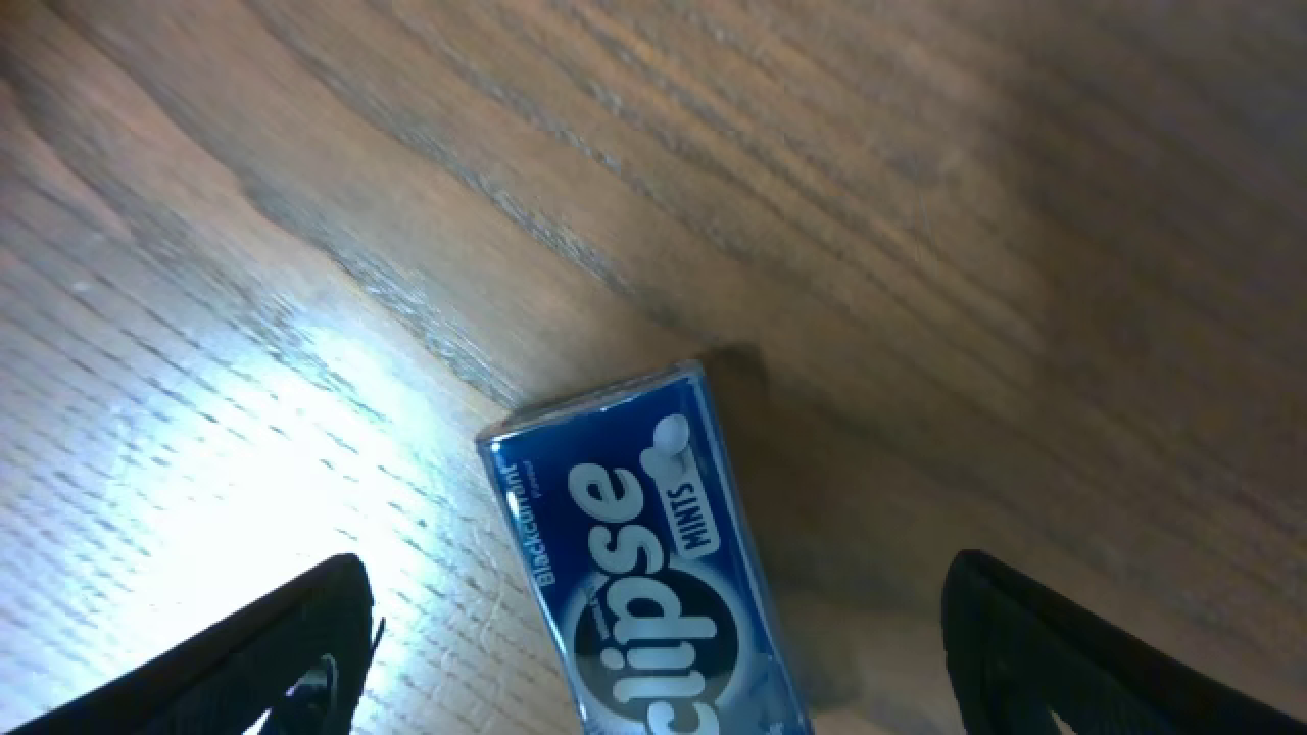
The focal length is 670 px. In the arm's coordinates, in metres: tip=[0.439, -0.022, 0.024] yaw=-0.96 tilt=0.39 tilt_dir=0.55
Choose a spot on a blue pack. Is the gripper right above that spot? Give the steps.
Blue pack: at (605, 462)
Going straight down, the gripper lands at: (644, 577)
Offset right in the image ≈ -0.006 m
Offset up in the image ≈ 0.019 m
Image right, in the arm's axes = (cos(yaw), sin(yaw)) = (cos(-0.96), sin(-0.96)) = (0.574, -0.819)
Image up, in the arm's axes = (-sin(yaw), cos(yaw)) = (0.819, 0.574)
Move = offset right × image right + offset up × image up = -0.006 × (0.574, -0.819) + 0.019 × (0.819, 0.574) = (0.012, 0.016) m
Target = tip + move = (0.439, -0.022) + (0.012, 0.016) = (0.451, -0.006) m
Length of the move = √(0.012² + 0.016²) = 0.02000 m
Lined up (within 0.02 m)? 0.02000 ≥ 0.02, so no
